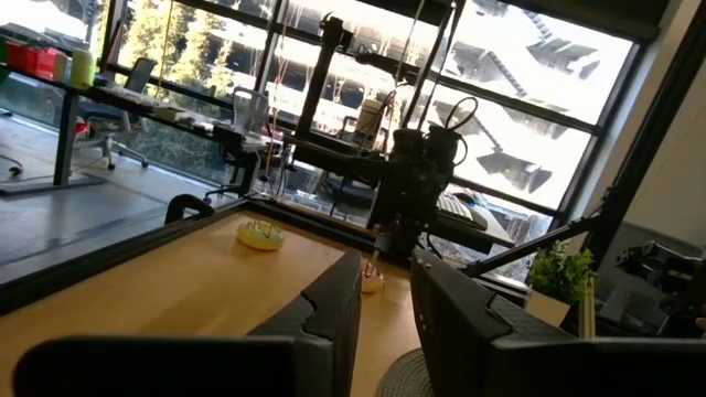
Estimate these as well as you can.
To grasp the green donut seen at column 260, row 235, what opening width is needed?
8.3 centimeters
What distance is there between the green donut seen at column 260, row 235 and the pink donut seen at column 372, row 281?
21.3 centimeters
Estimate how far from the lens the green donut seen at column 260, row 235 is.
63.1 centimeters
